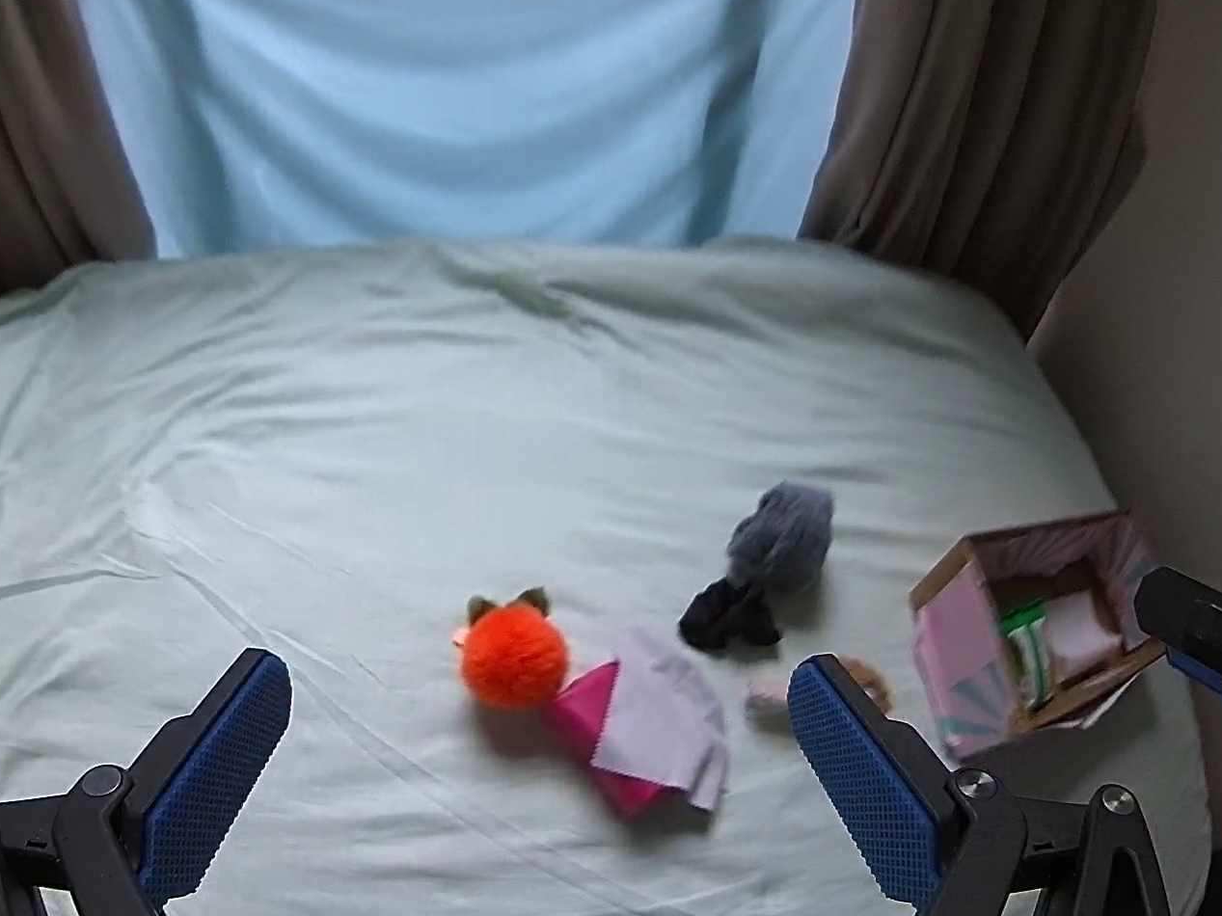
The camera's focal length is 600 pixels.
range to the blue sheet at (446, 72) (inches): 29.8
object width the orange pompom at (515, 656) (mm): 74
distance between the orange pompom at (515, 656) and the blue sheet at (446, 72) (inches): 34.0
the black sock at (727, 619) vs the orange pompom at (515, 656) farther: black sock
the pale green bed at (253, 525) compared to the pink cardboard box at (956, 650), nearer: pink cardboard box
